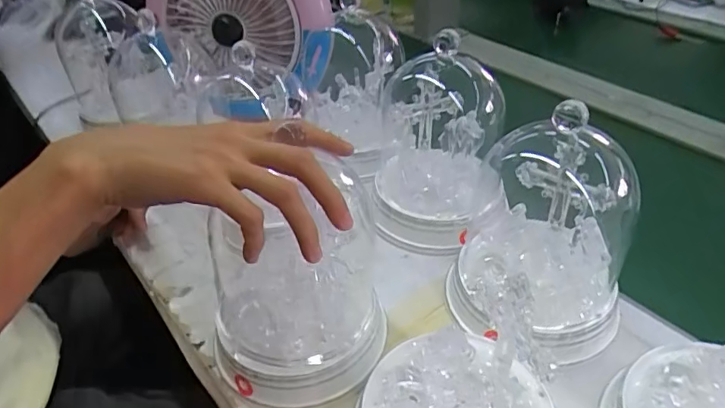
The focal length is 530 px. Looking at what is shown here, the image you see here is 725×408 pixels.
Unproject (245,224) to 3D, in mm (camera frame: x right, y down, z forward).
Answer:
(-70, 13, 321)

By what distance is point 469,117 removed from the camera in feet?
1.750

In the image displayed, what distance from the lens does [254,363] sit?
1.376 feet

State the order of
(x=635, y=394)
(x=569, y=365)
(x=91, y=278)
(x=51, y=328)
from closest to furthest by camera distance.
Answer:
(x=635, y=394)
(x=569, y=365)
(x=51, y=328)
(x=91, y=278)

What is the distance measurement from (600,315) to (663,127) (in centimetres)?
41.1

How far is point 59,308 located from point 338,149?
0.629m

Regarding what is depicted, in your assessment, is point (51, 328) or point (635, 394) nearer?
point (635, 394)

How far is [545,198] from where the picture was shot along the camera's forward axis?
0.465 m

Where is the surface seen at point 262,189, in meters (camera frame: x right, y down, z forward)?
(-0.060, -0.009, 0.319)

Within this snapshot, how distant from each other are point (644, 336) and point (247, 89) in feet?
1.497

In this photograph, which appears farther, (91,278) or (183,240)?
(91,278)

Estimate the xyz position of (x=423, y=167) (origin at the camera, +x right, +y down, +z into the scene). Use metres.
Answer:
(0.069, -0.041, 0.601)

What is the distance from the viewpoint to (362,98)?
0.636 meters

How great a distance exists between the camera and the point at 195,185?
0.314 metres

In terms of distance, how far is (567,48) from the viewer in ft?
3.499

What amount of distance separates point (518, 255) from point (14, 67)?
1.179 meters

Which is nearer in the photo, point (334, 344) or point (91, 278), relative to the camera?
point (334, 344)

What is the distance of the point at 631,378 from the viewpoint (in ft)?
1.303

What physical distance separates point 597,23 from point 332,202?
0.921m

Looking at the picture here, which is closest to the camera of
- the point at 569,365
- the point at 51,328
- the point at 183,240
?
the point at 569,365

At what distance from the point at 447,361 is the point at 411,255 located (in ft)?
0.540

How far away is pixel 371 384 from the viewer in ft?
1.322

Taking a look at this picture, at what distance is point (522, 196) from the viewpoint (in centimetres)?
48.5
